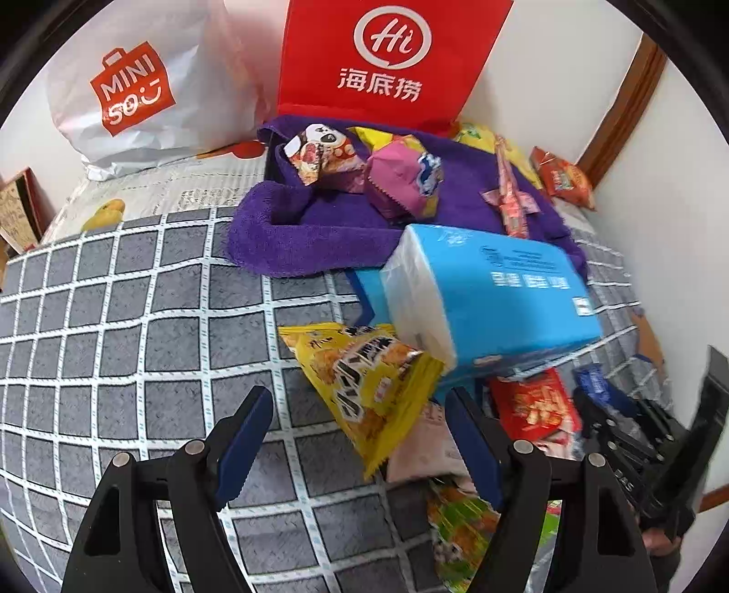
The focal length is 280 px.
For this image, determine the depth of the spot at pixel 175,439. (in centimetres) 11.5 cm
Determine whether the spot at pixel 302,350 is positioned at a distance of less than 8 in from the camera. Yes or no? yes
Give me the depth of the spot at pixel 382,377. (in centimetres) 10.5 cm
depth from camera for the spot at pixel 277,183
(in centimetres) 18.4 cm
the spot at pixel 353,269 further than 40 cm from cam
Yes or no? no
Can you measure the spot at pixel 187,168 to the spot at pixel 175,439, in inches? 10.3 in
